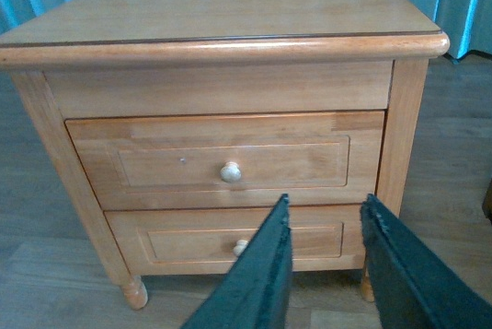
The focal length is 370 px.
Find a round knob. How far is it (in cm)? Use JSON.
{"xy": [230, 173], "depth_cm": 45.3}
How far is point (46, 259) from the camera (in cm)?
75.3
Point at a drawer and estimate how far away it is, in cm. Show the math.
Position in the image: (144, 162)
Edge pixels: (83, 165), (378, 157)
Size in the image = sqrt((378 - 83)^2 + (165 - 157)^2) = 295 px
Real size ≈ 37.7 cm
Distance from the camera = focal length * real size / size in the image = 370 * 37.7 / 295 = 47.3 cm
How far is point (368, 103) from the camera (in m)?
0.422
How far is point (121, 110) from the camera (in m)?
0.423
